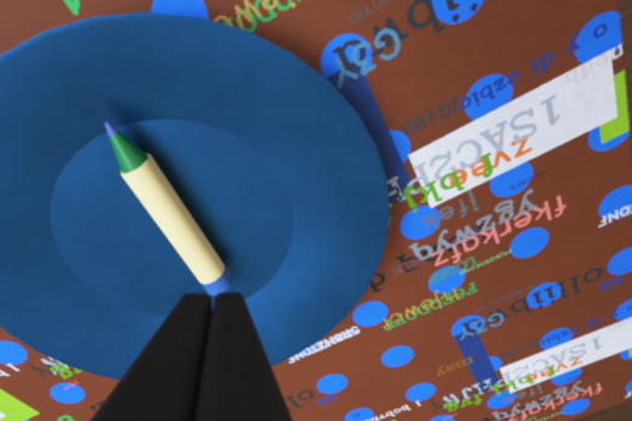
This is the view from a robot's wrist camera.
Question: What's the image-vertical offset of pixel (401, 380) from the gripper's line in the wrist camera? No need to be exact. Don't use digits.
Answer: Down twenty-one centimetres.

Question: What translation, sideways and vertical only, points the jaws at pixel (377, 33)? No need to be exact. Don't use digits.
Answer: Right seven centimetres, then up five centimetres.

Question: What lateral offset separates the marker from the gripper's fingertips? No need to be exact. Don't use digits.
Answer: Left three centimetres.

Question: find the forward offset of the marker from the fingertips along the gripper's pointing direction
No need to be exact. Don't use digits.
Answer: Thirteen centimetres.

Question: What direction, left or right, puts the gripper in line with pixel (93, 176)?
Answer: Left.

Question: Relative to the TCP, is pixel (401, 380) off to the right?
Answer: Yes.

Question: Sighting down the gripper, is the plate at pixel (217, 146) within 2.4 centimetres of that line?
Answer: Yes.

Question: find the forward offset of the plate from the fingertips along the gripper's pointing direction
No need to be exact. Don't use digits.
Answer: Fourteen centimetres.

